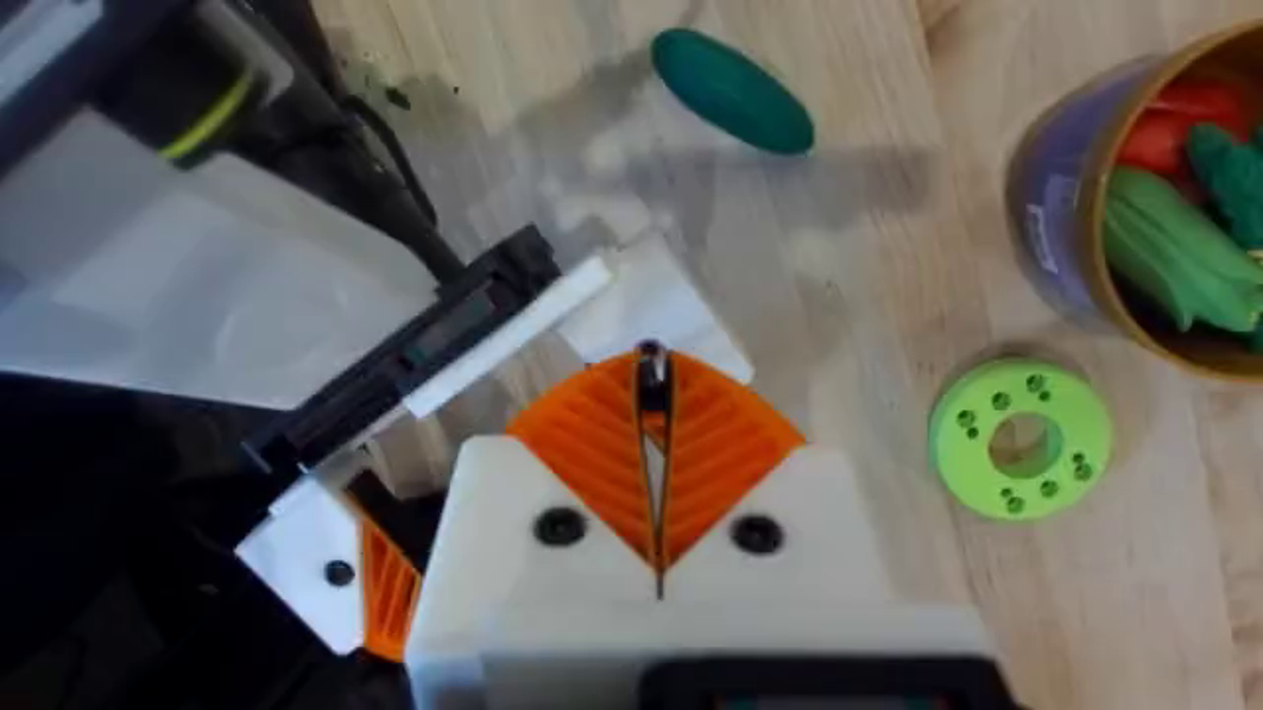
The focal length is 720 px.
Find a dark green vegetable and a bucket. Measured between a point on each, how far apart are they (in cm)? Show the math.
Dark green vegetable: pixel (731, 89), depth ≈ 33.6 cm
Bucket: pixel (1044, 198), depth ≈ 31.8 cm
Offset in the image plane ≈ 14.6 cm
Depth offset = 33.6 - 31.8 = 1.8 cm
Total distance = √(offset in the image plane² + depth offset²) = √(14.6² + 1.8²) = 14.7 cm
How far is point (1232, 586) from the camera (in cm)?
40.9
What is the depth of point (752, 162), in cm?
37.3
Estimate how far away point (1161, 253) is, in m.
0.285
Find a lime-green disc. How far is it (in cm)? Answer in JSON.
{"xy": [1019, 434], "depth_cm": 39.4}
